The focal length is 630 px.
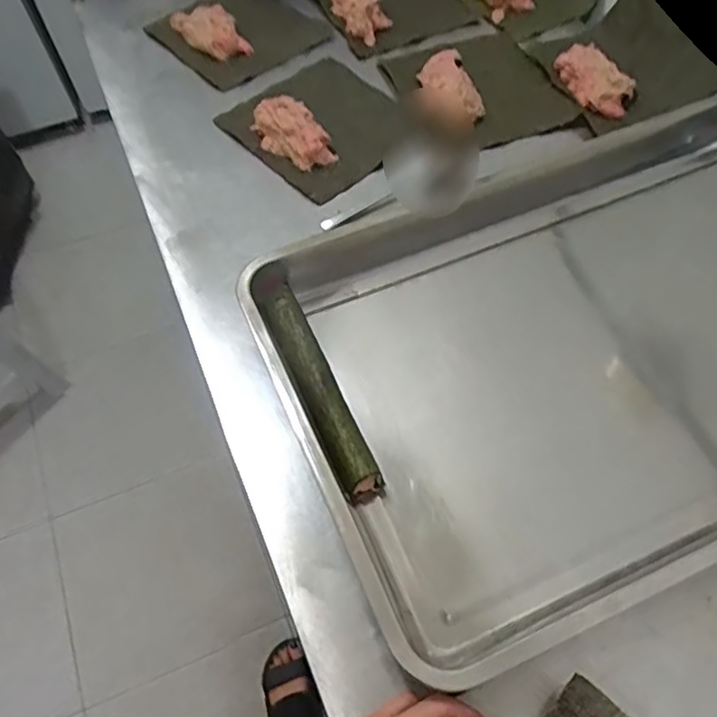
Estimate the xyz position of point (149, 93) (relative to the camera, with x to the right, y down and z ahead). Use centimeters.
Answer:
(-25.0, -31.6, 77.2)

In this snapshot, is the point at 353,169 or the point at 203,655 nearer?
the point at 353,169

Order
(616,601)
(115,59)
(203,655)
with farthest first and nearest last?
(203,655)
(115,59)
(616,601)

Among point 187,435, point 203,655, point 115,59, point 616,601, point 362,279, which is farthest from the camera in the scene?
point 187,435

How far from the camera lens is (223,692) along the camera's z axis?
3.792 feet

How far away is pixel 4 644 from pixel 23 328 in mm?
703

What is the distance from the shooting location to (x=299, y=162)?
703 mm

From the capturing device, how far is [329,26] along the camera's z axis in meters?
0.800

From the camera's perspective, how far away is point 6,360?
1.320 m

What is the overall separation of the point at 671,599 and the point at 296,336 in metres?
0.356

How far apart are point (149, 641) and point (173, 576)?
0.130 metres

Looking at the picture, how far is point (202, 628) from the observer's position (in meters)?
1.194

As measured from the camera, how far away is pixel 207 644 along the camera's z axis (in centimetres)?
117.2

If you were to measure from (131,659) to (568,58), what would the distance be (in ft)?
3.978

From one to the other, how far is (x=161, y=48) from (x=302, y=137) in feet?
0.924

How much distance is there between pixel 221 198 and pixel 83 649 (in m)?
0.960

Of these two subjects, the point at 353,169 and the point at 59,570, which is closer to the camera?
the point at 353,169

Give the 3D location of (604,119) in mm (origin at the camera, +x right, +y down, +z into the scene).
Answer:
(290, -280, 748)

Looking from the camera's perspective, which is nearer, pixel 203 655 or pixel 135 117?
pixel 135 117

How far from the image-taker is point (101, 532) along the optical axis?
1306 mm

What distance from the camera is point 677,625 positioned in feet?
1.390

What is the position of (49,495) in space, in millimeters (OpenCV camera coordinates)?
(-657, 291, 1331)

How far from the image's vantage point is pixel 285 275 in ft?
1.939
